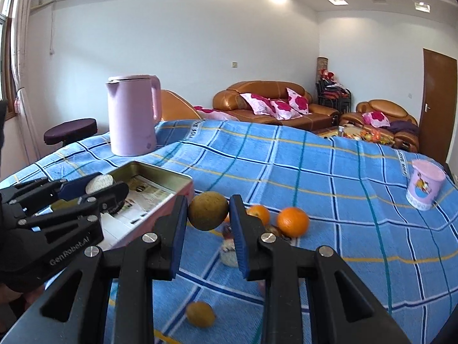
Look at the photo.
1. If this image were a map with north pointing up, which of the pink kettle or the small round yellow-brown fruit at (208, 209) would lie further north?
The pink kettle
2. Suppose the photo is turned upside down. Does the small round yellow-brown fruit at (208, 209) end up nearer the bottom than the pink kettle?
No
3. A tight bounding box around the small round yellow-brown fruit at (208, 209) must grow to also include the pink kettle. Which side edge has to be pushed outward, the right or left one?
Left
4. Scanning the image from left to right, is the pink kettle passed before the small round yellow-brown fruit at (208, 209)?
Yes
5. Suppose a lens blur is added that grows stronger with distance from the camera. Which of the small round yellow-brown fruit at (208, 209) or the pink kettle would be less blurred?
The small round yellow-brown fruit
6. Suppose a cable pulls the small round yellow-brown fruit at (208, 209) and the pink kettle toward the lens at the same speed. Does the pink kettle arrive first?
No
